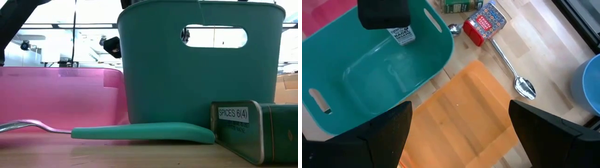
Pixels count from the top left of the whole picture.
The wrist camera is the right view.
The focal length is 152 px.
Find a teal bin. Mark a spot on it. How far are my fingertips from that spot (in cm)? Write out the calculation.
Where the fingertips would meet: at (464, 109), depth ≈ 10.9 cm
Teal bin: at (372, 88), depth ≈ 37.0 cm
Forward = object depth − fingertip depth = 37.0 − 10.9 = 26.1 cm
Right of the fingertips ≈ -20.1 cm
Down from the fingertips ≈ -0.5 cm
Total distance = √(forward² + right² + down²) = √(26.1² + (-20.1)² + (-0.5)²) = 32.9 cm
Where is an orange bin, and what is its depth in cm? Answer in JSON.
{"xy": [465, 117], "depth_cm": 37.0}
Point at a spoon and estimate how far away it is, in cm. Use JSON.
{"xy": [518, 81], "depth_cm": 37.1}
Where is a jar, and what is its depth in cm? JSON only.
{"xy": [402, 34], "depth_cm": 32.5}
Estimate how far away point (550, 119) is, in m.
0.07
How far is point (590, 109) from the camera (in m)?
0.32
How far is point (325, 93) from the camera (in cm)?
30.0
